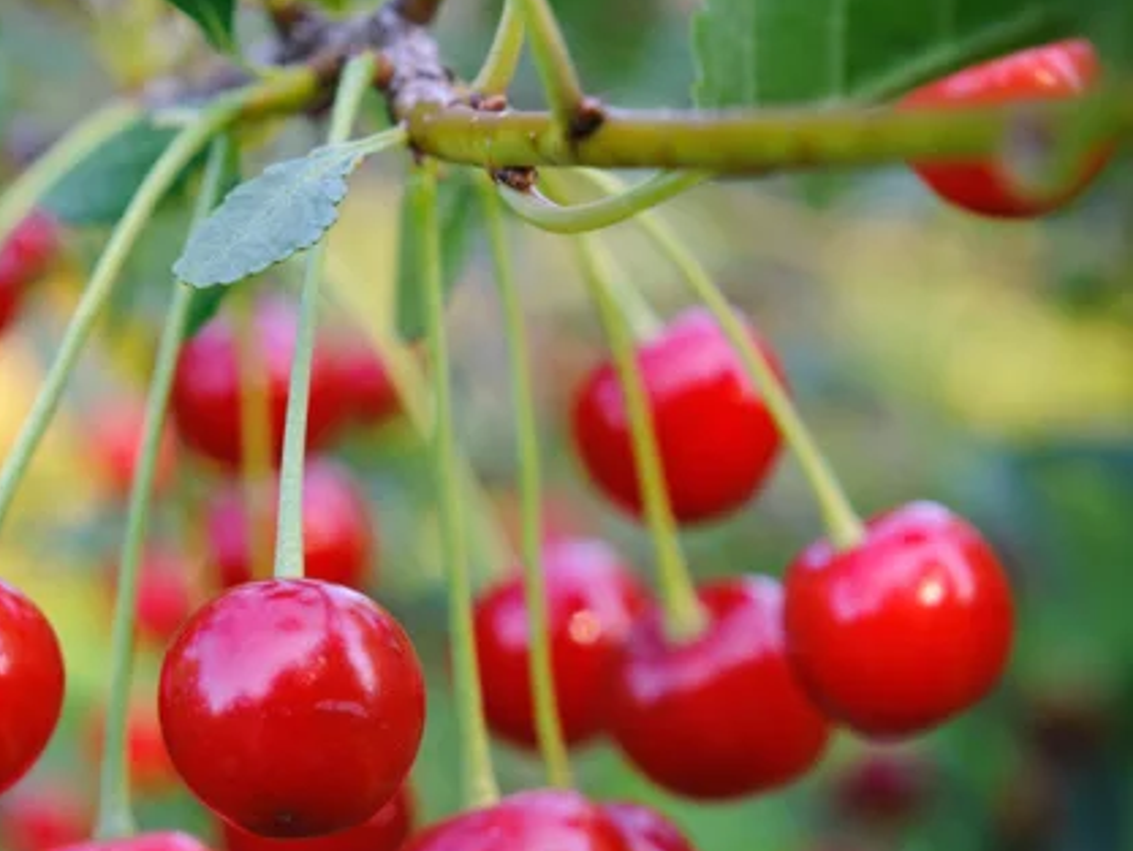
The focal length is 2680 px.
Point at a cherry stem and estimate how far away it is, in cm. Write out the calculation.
Pixel: (139, 520)
Opposite edges: (101, 836), (221, 140)
Span in pixels = sqrt((221 - 101)^2 + (836 - 140)^2) = 706 px
True span: about 4.9 cm
Depth = focal length * true span / span in pixels = 2680 * 4.9 / 706 = 18.6 cm
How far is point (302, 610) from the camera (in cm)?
16.5
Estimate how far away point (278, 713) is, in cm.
16.2
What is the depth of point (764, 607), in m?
0.202
